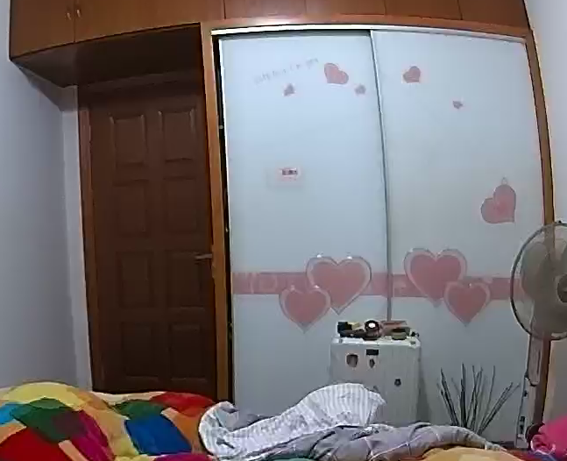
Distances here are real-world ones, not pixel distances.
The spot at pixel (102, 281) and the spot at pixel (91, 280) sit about 0.2ft from each other.
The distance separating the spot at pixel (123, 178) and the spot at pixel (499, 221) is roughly 6.8ft.
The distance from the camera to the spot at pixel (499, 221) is 7.7ft.
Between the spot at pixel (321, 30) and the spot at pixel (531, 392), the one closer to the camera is the spot at pixel (531, 392).
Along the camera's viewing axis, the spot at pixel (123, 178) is 10.3ft out.
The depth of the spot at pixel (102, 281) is 10.2ft.
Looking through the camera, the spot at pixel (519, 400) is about 7.4ft away.
